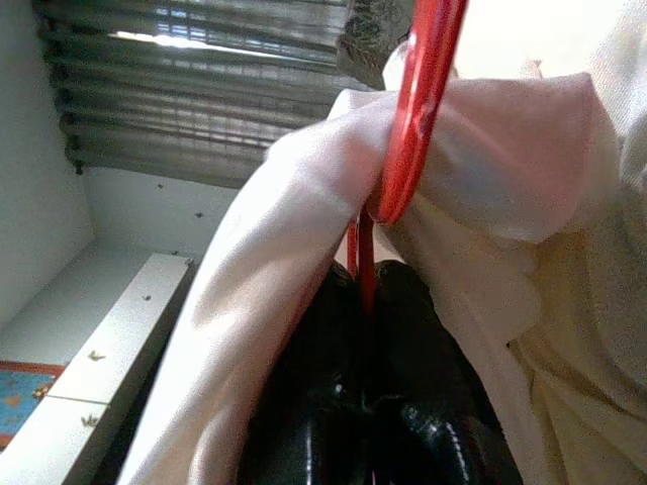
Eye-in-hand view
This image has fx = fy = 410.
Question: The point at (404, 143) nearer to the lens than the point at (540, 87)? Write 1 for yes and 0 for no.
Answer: 1

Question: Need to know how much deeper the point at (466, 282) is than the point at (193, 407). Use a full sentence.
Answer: Along the optical axis, the point at (466, 282) is offset behind the point at (193, 407) by 4.3 cm.

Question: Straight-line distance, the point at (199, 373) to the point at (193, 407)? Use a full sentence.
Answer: Taking depth into account, the point at (199, 373) and the point at (193, 407) are 0.5 cm apart.

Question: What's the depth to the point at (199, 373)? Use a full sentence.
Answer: In this image, the depth of the point at (199, 373) is roughly 5.9 cm.

